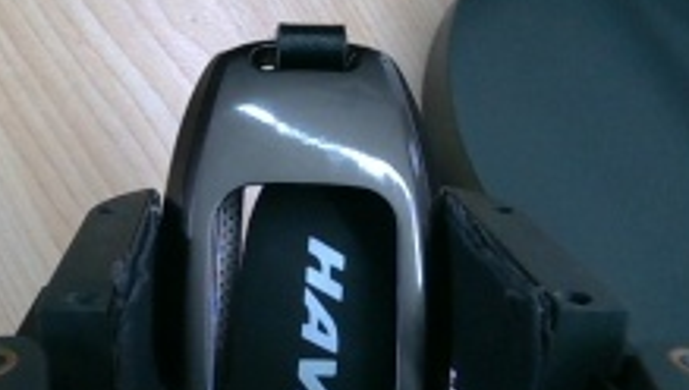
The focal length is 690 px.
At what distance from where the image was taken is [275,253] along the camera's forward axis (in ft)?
0.284

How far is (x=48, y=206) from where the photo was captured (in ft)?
0.675

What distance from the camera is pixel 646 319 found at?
0.230m

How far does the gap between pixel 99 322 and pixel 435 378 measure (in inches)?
1.74

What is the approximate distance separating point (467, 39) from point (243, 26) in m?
0.076

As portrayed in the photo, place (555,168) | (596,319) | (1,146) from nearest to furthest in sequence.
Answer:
(596,319) < (1,146) < (555,168)

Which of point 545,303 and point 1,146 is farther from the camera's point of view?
point 1,146

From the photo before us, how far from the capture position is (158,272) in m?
0.087

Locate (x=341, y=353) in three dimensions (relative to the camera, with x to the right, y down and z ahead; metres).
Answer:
(-0.001, 0.020, 0.086)

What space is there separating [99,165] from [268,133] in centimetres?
14.1

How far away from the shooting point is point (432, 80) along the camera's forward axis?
0.224 m

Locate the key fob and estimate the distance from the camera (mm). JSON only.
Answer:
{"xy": [300, 300], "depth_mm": 86}

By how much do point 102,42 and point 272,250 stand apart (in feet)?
0.539

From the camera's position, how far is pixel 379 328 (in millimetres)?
87

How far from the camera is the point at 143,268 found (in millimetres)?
81

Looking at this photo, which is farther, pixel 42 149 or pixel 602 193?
pixel 602 193

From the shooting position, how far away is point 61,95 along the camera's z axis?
21.5 centimetres

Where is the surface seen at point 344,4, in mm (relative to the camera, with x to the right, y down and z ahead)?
(-1, -66, 240)
